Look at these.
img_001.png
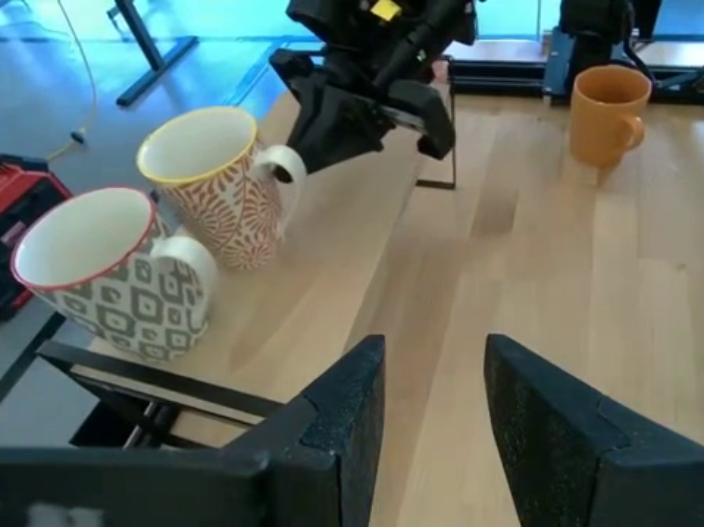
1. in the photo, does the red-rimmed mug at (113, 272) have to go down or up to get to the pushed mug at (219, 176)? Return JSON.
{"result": "up"}
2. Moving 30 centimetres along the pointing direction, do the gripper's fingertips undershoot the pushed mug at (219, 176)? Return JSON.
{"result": false}
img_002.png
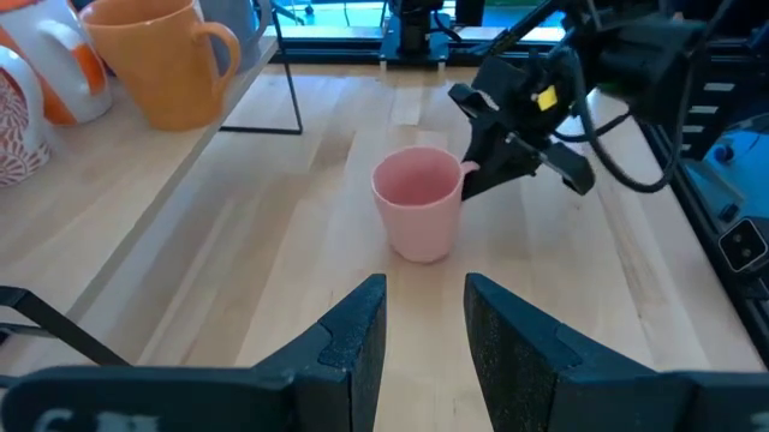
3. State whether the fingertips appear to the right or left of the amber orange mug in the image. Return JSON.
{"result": "right"}
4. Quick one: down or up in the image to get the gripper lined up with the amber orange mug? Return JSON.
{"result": "up"}
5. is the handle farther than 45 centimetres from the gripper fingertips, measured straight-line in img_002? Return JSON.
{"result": false}
